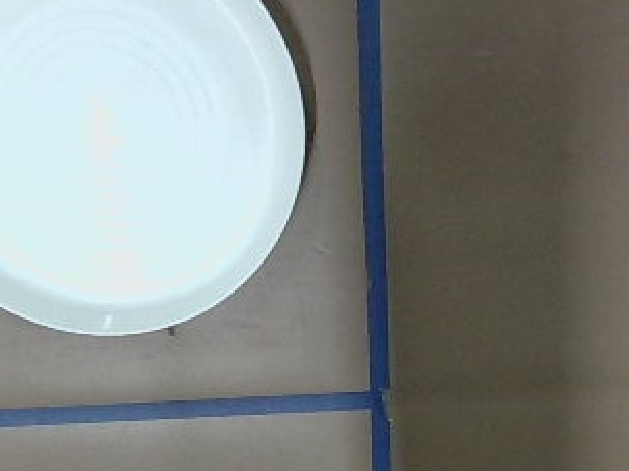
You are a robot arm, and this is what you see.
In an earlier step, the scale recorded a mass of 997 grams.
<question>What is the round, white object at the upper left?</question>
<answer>A plate</answer>
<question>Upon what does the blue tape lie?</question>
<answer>A brownish-grey surface</answer>
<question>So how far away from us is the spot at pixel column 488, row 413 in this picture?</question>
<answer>47.2 centimeters</answer>
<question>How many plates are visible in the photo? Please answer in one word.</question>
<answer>One</answer>
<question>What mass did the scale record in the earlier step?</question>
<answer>997 grams</answer>
